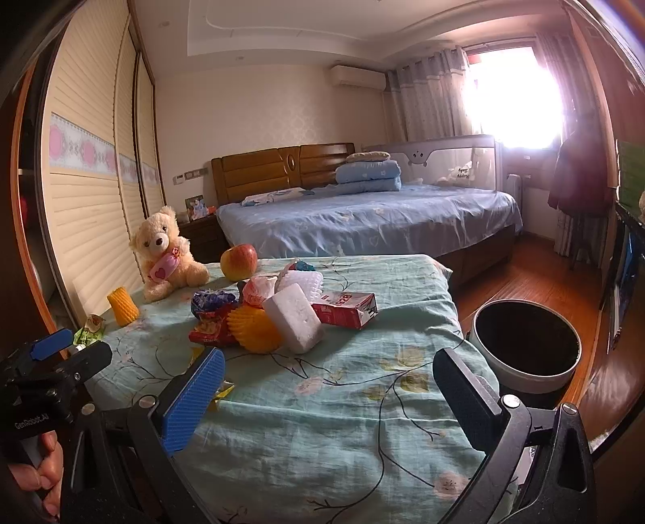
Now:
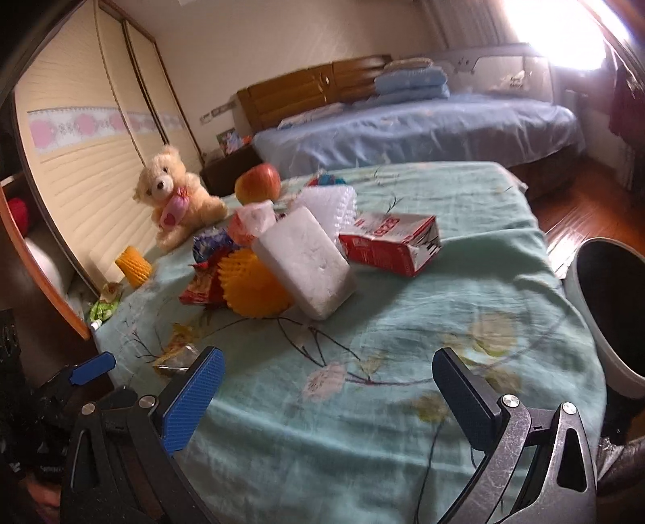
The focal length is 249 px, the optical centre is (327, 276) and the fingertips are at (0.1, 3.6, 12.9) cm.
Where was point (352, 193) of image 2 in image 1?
[321, 277]
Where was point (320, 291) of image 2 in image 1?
[304, 334]
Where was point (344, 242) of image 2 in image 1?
[315, 309]
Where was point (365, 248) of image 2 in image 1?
[328, 312]
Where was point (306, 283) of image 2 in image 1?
[297, 328]
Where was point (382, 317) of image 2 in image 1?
[341, 351]
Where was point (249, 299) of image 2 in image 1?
[255, 339]
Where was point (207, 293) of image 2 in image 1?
[216, 334]
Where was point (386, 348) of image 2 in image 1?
[345, 366]
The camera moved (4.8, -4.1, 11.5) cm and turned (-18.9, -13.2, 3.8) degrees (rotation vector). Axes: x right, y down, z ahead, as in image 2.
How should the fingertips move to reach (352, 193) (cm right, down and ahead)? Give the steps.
Match in image 1: (321, 277)
Lens distortion: small
Without the rotation = (321, 277) rotated by (18.9, 13.2, -3.8) degrees = (378, 189)
Disparity in x = 378 − 352 = 26 px
Pixels from centre = 378 − 327 = 51 px
Depth = (focal length × move right − pixels from centre × move ahead) / disparity = (249 × 4.8 − 51 × 11.5) / 26 = (1195.2 − 586.5) / 26 = 608.7 / 26 = 23.4 cm
Right of the camera ≈ 2.5 cm
Down from the camera ≈ -8.1 cm
From the fingertips = (right, down, depth) − fingertips = (2.5, -8.1, 23.4) − (0.1, 3.6, 12.9) = (2.4, -11.7, 10.5) cm
Is that point where the fingertips would close? no
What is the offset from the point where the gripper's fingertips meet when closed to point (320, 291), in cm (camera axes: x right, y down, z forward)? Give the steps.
Match in image 1: (304, 334)
Lens distortion: small
Without the rotation = (304, 334) rotated by (18.9, 13.2, -3.8) degrees = (363, 250)
Disparity in x = 363 − 320 = 43 px
Pixels from centre = 363 − 327 = 36 px
Depth = (focal length × move right − pixels from centre × move ahead) / disparity = (249 × 4.8 − 36 × 11.5) / 43 = (1195.2 − 414) / 43 = 781.2 / 43 = 18.2 cm
Right of the camera = (x − centre x) × depth / focal length = (320 − 327) × 18.2 / 249 = -0.5 cm
Down from the camera = (y − centre y) × depth / focal length = (291 − 276) × 18.2 / 249 = 1.1 cm
From the fingertips = (right, down, depth) − fingertips = (-0.5, 1.1, 18.2) − (0.1, 3.6, 12.9) = (-0.6, -2.5, 5.3) cm
Is that point where the fingertips would close? no
